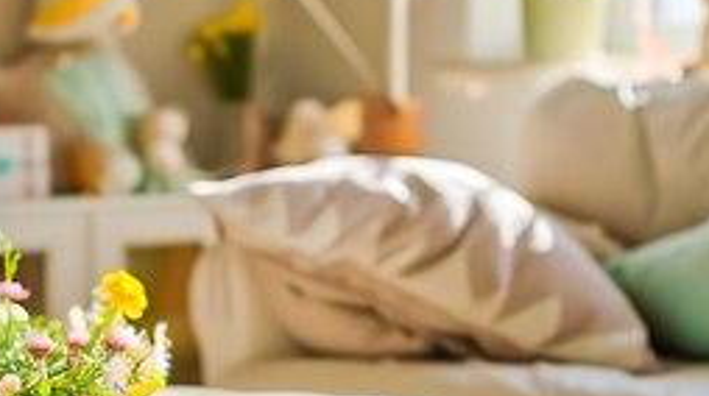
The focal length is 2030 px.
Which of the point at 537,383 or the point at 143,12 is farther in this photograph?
the point at 143,12

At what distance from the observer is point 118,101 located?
11.8 ft

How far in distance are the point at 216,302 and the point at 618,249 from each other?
62 centimetres

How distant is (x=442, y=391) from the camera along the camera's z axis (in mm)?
2584

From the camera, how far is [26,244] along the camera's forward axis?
10.7 ft

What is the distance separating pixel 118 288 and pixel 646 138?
162cm

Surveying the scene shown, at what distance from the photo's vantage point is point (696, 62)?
3.28 m

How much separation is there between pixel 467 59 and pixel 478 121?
4.5 inches

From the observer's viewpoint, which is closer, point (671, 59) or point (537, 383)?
point (537, 383)

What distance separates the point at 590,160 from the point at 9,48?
116 cm

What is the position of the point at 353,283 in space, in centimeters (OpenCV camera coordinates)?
(0, 11, 269)

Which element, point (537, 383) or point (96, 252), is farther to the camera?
point (96, 252)

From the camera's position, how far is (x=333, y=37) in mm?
3879

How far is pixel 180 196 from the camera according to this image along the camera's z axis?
3518mm

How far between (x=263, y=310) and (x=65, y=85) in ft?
3.03

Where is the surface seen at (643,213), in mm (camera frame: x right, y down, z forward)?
(423, 22, 3035)

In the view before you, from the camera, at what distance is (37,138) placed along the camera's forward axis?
336 centimetres

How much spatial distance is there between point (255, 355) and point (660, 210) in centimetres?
66

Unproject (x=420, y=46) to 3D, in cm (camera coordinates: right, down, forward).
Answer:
(12, -28, 382)

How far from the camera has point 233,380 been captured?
2760 mm

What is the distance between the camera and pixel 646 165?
3058 millimetres
